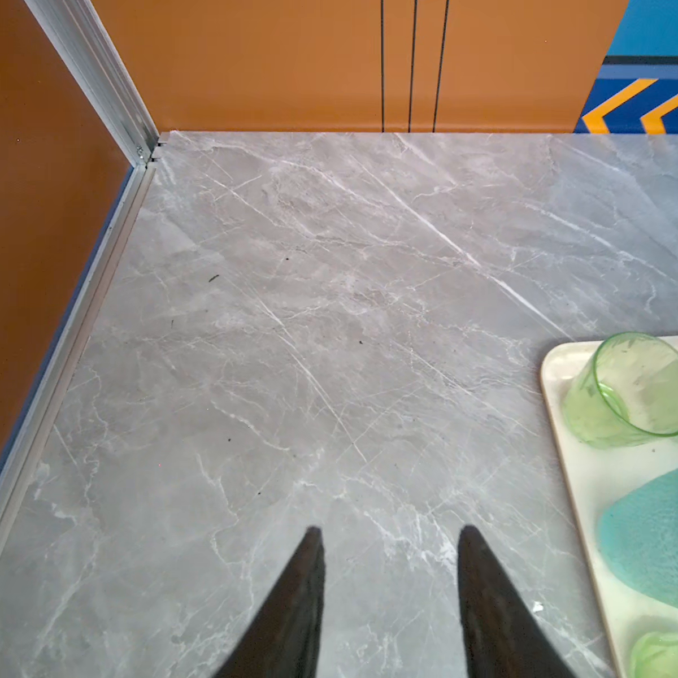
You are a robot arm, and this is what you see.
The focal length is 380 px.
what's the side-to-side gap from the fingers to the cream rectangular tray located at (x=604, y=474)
17.7 centimeters right
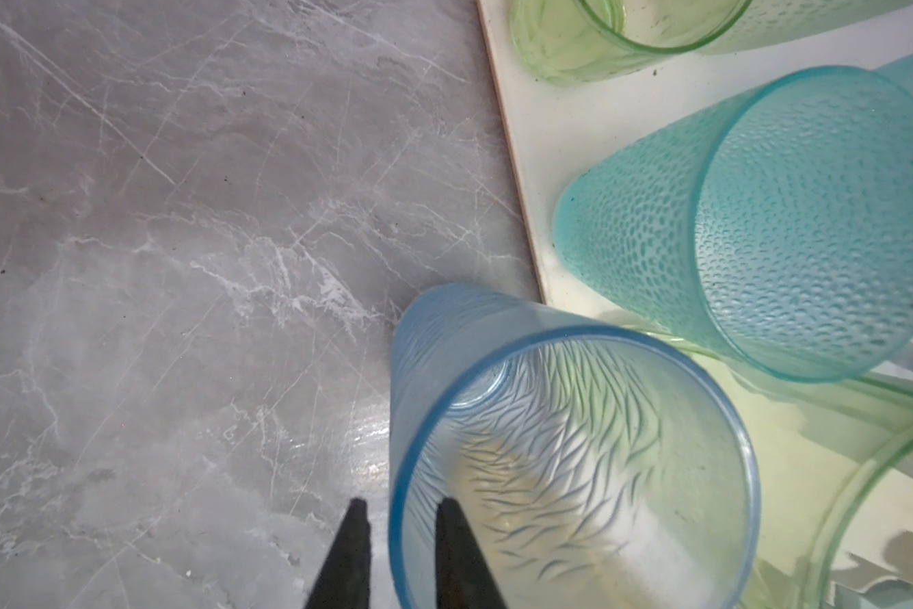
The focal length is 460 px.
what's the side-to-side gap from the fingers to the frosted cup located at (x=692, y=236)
7.6 centimeters right
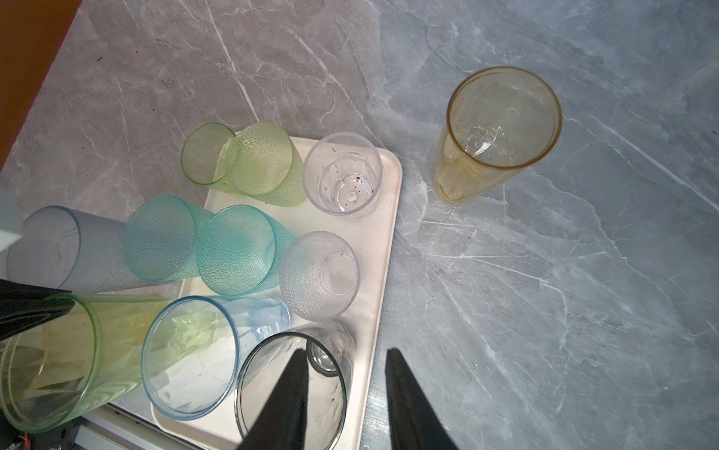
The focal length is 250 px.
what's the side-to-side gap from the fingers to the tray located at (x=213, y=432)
16.9 centimeters left
